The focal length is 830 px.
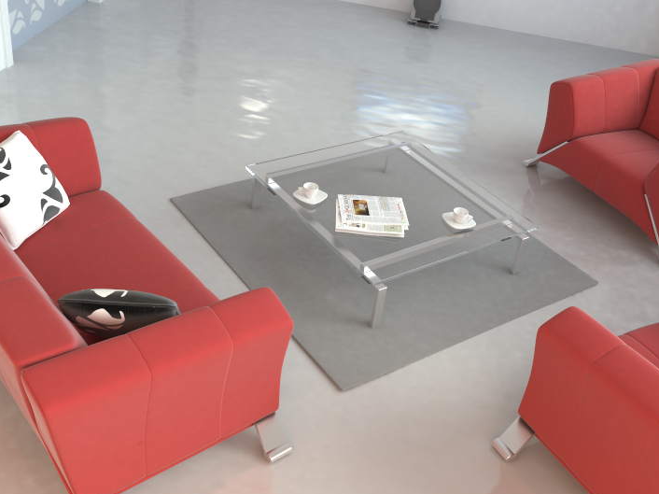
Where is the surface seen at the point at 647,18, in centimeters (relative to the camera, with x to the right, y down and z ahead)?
(290, -209, 739)

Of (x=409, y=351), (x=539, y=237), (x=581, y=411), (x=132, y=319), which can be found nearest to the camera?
(x=132, y=319)

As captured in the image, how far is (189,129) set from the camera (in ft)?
17.6

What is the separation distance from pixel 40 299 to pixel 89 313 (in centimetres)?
16

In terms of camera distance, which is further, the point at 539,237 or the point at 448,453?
the point at 539,237

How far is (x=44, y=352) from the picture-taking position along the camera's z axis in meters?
2.55

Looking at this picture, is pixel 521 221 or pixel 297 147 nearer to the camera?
pixel 521 221

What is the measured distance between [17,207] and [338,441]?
1.65 m

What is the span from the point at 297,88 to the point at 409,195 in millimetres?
2009

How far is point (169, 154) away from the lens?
16.6 feet

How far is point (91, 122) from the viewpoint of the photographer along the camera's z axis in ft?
17.4

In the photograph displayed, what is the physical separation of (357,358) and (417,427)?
45cm

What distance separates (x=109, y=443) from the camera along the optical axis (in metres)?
2.73

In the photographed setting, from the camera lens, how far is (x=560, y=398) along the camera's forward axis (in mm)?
3134

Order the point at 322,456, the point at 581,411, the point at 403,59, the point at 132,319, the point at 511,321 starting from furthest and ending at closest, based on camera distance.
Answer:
the point at 403,59, the point at 511,321, the point at 322,456, the point at 581,411, the point at 132,319

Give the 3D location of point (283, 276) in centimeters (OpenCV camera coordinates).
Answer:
(-23, 15, 418)

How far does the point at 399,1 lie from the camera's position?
7739 millimetres

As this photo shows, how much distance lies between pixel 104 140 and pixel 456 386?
2.75 meters

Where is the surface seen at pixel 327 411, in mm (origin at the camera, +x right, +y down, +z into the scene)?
(-9, 681, 3477)

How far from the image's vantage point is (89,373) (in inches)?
99.9

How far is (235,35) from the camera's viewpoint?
22.3 ft

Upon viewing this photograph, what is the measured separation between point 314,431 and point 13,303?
129cm
